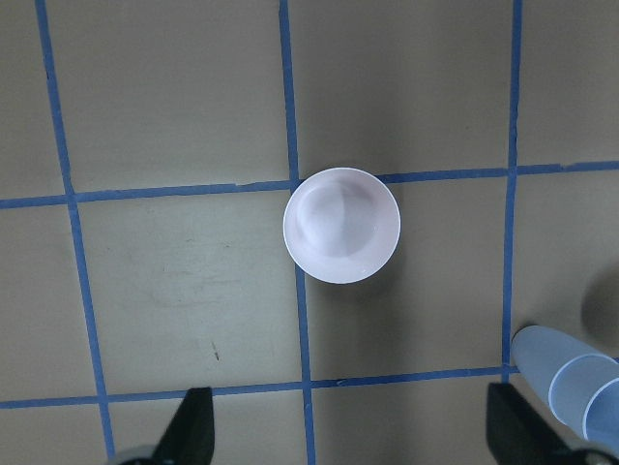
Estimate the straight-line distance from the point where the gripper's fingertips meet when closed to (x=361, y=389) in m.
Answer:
0.396

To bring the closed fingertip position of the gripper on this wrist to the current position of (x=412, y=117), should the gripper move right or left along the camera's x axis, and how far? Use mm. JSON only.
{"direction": "right", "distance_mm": 94}

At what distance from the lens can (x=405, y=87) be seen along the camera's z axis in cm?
46.9

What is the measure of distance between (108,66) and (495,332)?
51.4 cm

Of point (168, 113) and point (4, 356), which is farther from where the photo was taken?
point (4, 356)

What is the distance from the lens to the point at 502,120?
1.574 feet

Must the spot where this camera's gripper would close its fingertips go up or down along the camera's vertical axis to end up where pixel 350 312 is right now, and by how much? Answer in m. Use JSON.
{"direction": "down", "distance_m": 0.032}

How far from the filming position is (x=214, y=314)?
507 millimetres

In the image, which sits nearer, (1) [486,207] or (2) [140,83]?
(2) [140,83]

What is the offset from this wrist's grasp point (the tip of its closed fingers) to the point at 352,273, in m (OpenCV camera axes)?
(0.030, -0.016, 0.307)

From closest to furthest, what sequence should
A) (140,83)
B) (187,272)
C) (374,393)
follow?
(140,83)
(187,272)
(374,393)

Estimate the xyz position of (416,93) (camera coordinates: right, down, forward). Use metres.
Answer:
(0.109, -0.148, 0.471)

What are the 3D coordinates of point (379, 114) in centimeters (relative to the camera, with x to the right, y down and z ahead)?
(7.1, -12.6, 47.3)

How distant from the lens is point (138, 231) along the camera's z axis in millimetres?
486

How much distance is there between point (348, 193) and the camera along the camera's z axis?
1.581ft

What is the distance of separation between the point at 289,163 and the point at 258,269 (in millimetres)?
122

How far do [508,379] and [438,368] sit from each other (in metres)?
0.087

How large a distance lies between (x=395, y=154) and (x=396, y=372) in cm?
25.4

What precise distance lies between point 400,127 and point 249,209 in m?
0.185

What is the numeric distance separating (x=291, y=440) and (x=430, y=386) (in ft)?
0.589

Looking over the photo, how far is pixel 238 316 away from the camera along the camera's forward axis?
509 millimetres

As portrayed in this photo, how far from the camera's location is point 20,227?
0.480 m

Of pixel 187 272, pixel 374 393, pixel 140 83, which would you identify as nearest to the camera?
pixel 140 83

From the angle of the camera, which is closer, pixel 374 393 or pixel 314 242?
pixel 314 242

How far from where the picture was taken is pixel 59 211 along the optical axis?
47.9 centimetres

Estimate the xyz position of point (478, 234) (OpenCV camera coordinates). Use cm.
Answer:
(18.6, 0.1, 50.3)

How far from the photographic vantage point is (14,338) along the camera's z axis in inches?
19.79
